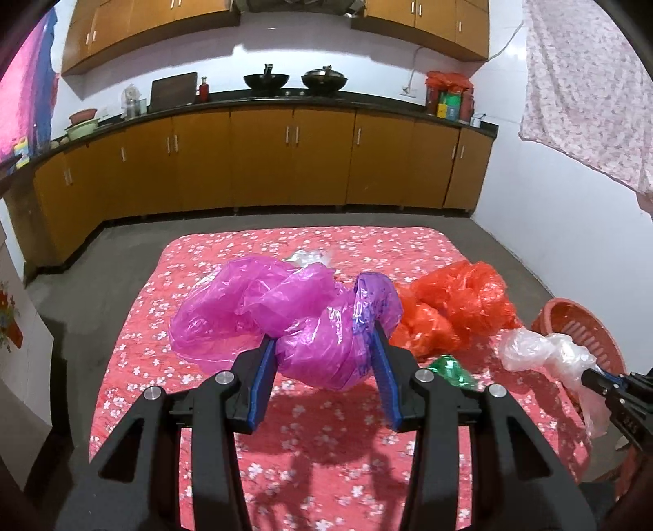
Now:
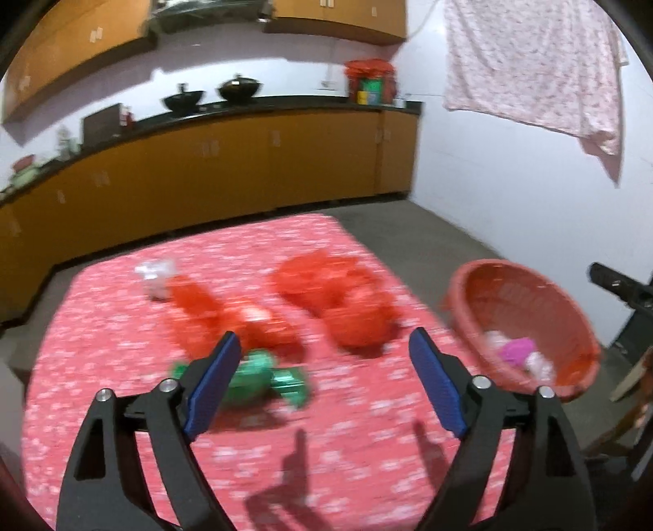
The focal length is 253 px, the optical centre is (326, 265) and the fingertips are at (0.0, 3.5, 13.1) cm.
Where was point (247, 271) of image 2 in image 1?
[390, 276]
